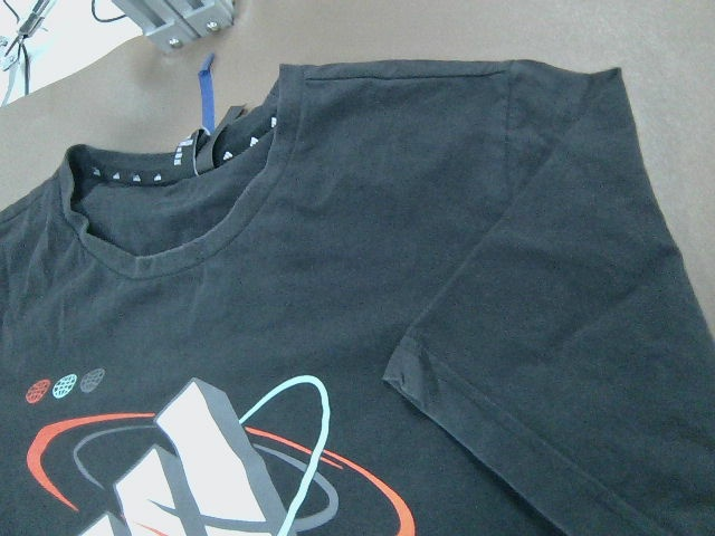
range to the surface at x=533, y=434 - 23 cm.
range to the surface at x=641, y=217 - 24 cm.
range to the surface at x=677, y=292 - 22 cm.
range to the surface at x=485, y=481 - 23 cm.
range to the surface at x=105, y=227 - 36 cm.
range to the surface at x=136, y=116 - 39 cm.
